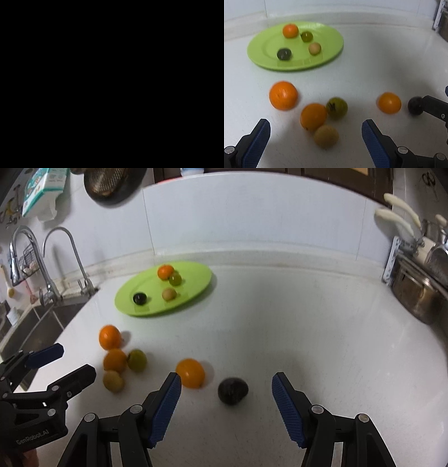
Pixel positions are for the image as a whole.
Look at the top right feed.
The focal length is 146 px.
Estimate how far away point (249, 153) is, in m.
0.072
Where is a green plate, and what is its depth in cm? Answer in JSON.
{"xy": [329, 55], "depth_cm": 27.7}
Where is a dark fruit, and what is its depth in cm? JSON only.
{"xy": [415, 106], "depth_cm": 17.9}
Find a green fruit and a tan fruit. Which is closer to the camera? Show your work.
Green fruit: pixel (337, 108), depth: about 18.1 cm
Tan fruit: pixel (326, 137), depth: about 15.3 cm
Comparison: 15.3 < 18.1
Answer: tan fruit
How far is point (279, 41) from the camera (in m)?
0.344
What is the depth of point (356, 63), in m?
0.285
